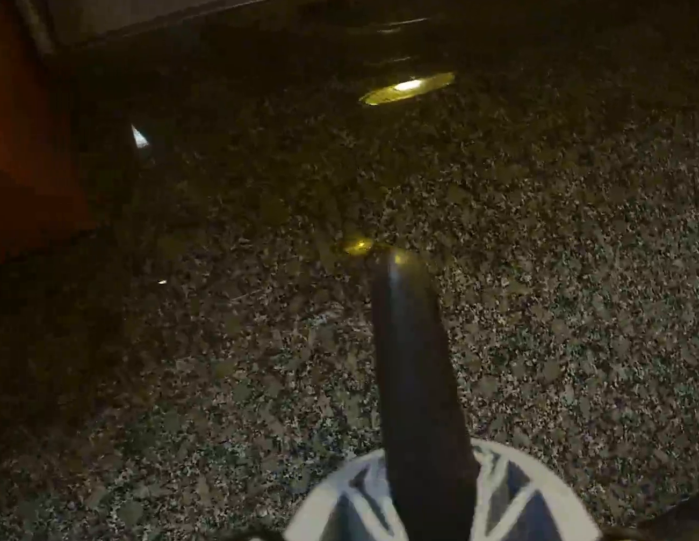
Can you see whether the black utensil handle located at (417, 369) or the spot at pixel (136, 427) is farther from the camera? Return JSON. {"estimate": "spot at pixel (136, 427)"}
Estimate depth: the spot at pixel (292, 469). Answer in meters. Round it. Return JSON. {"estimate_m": 0.48}
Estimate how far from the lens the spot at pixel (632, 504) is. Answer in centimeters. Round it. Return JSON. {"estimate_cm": 48}
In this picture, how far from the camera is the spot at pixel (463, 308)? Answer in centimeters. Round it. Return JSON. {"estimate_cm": 51}
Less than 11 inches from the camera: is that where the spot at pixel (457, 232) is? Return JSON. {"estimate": false}
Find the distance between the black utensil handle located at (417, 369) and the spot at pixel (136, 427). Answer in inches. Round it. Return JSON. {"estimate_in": 18}
